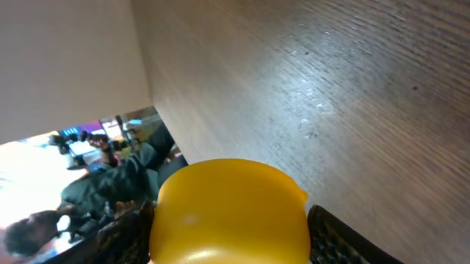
How far are the pincers' tips from the yellow scoop? -> approx. 0.8 in
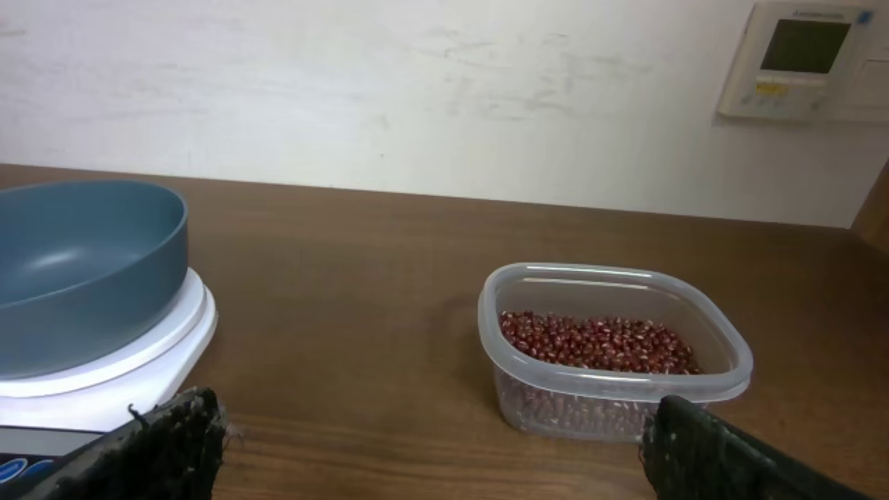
How far are the pincers' tips from the white scale located at (78, 397)? -> approx. 11.1 in
